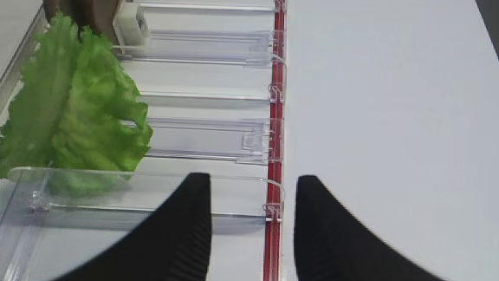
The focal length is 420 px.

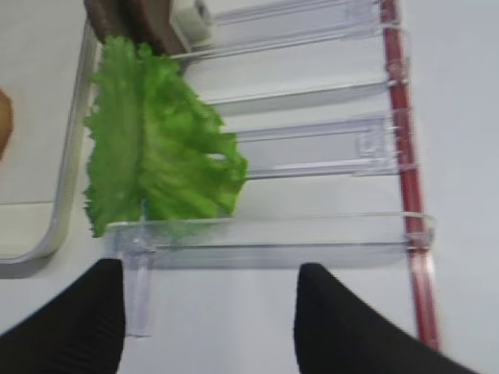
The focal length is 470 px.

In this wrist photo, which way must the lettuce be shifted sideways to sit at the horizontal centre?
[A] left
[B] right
[B] right
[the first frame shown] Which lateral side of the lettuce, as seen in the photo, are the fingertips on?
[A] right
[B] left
[A] right
